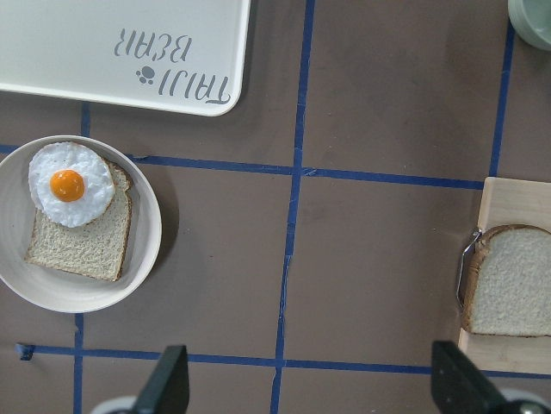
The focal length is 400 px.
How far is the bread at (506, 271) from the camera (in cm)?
48.0
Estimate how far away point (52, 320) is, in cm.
47.9
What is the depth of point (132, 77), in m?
0.449
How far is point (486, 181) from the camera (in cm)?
47.7
